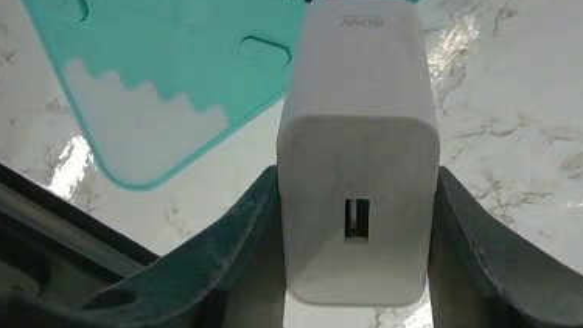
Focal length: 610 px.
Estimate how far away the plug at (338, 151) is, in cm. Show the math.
True size ≈ 3.1 cm
Endpoints: (277, 151), (439, 151)
Apparent size = 439 - 277 = 162 px
Distance from the camera = focal length × true size / apparent size = 610 × 3.1 / 162 = 11.7 cm
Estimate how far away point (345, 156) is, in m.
0.12
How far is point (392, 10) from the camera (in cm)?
14.8
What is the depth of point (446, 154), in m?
0.25
